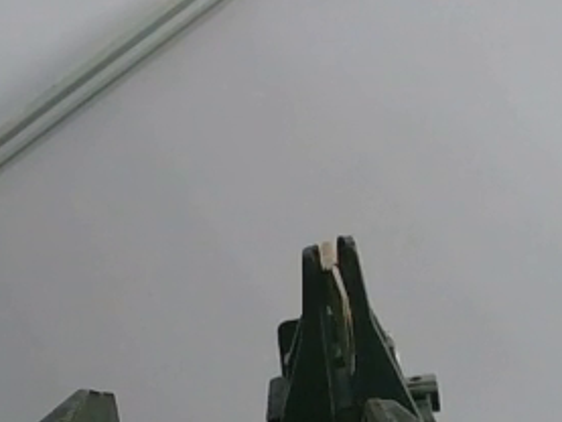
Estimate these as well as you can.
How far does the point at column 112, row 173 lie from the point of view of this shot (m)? 0.871
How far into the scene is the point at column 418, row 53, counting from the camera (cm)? 86.3
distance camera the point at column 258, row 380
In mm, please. 792
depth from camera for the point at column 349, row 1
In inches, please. 34.9
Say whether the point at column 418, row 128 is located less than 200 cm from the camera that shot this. Yes.
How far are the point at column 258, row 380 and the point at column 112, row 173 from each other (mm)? 276
